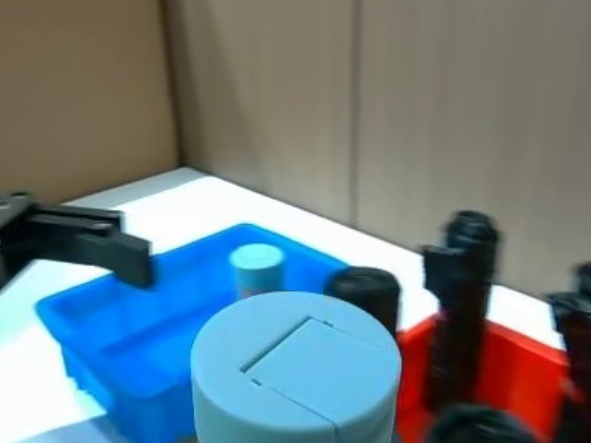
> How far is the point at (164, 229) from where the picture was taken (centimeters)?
80.1
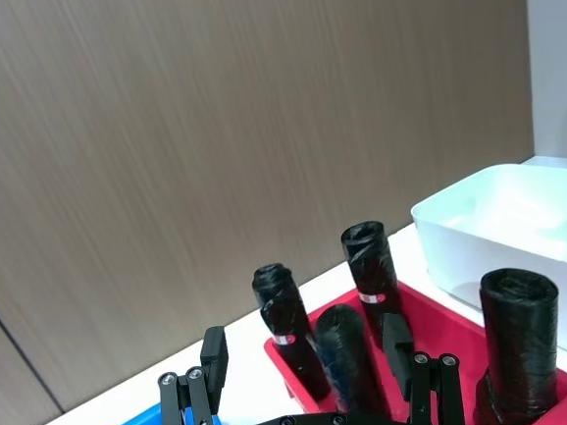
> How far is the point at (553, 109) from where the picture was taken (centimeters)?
77.1
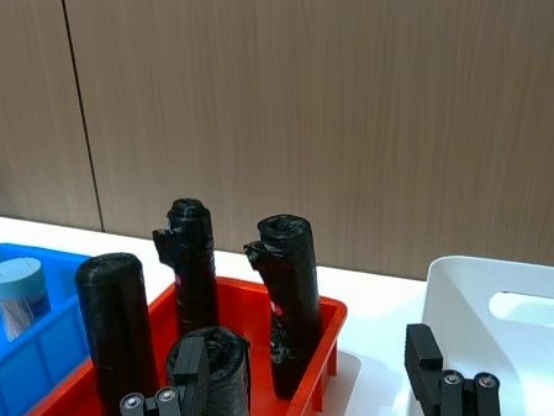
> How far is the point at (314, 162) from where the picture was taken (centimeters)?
61.4
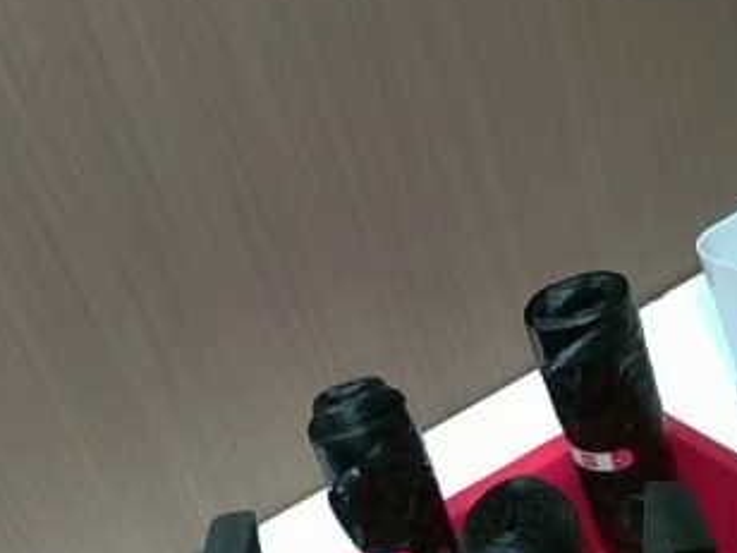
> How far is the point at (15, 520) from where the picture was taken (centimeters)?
55.2
